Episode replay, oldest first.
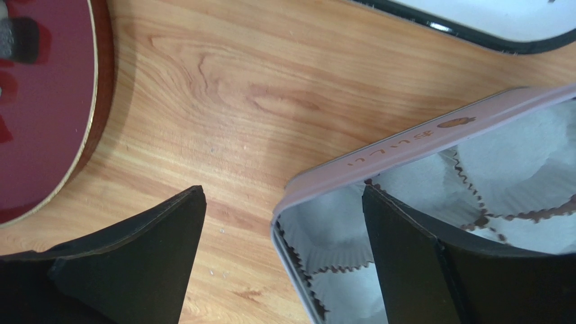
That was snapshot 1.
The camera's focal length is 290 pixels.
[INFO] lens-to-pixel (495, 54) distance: 17.7 centimeters
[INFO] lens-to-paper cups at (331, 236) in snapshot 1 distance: 19.8 centimeters
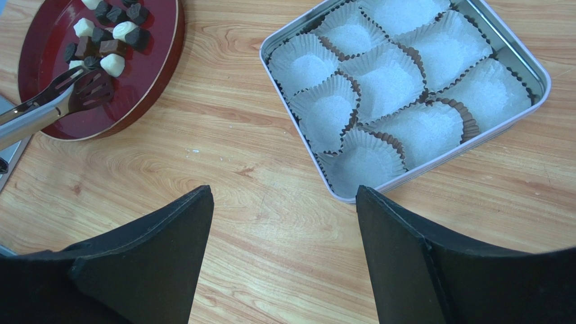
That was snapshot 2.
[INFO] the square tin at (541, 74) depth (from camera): 21.2 centimeters
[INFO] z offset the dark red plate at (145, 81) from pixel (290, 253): 10.3 centimeters
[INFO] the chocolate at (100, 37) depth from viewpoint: 42.4 centimeters
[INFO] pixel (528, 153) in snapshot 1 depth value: 17.3 centimeters
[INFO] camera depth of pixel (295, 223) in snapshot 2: 30.5 centimeters
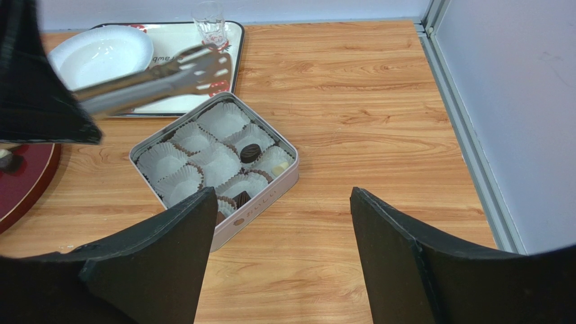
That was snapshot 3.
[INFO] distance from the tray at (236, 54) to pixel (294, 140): 23.8 centimeters
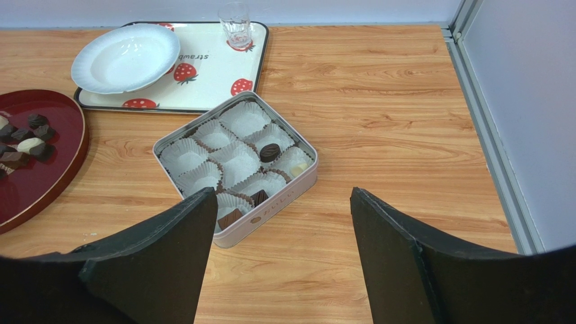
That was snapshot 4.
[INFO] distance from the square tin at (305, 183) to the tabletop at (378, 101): 22.4 centimeters
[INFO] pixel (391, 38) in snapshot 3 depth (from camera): 61.1 centimeters
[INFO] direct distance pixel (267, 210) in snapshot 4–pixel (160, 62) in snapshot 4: 39.3 centimeters
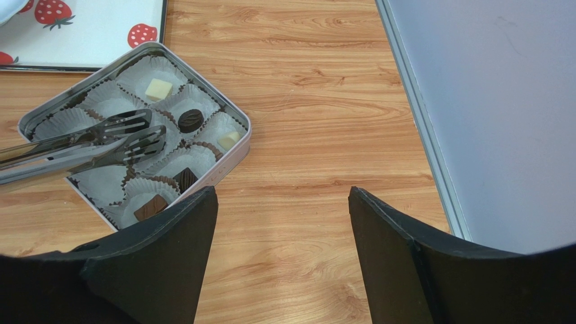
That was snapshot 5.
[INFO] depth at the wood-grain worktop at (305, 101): 43.2 centimeters
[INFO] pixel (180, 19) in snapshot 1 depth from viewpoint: 20.1 centimeters
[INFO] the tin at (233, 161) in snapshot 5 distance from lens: 35.3 centimeters
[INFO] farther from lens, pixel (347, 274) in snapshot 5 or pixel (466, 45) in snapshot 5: Pixel (466, 45) in snapshot 5
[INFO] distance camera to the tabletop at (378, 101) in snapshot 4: 52.1 centimeters
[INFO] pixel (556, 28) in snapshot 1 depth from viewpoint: 15.8 centimeters
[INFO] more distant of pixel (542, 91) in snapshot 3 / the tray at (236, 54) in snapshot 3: The tray at (236, 54) in snapshot 3
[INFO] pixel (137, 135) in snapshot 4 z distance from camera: 51.2 centimeters
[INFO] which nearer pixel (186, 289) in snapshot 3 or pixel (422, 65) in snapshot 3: Pixel (186, 289) in snapshot 3
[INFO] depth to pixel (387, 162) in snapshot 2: 26.0 centimeters
